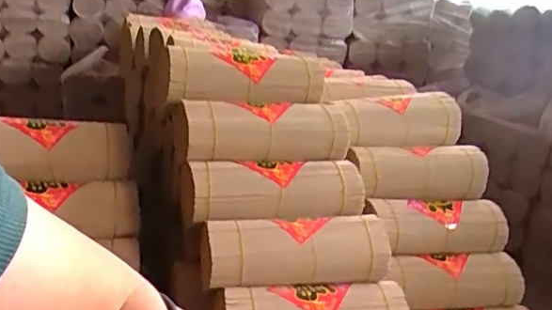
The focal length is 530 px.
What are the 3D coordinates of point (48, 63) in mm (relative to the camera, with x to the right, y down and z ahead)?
(-986, -397, 2310)

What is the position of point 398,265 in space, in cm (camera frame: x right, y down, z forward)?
(24.9, 22.5, 108.7)

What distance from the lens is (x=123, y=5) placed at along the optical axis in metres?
2.283

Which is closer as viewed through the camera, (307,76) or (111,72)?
(307,76)

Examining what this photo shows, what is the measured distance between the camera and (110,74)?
2.249 metres

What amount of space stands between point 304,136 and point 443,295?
0.440 metres

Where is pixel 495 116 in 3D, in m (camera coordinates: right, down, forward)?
(0.764, -0.133, 1.862)

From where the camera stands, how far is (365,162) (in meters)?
1.129

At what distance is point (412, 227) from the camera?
1094 mm

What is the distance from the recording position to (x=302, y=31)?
2.171 metres

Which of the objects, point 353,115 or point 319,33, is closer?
point 353,115

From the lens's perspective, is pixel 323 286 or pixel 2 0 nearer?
pixel 323 286

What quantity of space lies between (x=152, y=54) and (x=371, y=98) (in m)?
0.543

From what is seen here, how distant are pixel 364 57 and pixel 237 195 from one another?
1.482 meters

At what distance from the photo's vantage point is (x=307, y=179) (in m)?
0.993

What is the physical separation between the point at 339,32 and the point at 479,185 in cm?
104.0

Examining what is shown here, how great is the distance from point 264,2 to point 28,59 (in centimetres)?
105.7

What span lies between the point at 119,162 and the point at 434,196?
659 millimetres

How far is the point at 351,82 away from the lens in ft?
4.447

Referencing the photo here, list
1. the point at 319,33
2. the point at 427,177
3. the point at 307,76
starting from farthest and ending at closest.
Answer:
the point at 319,33, the point at 427,177, the point at 307,76

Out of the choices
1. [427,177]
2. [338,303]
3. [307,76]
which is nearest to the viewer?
[338,303]

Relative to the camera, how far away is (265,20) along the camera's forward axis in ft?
7.406

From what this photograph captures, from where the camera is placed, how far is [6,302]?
8.84 inches
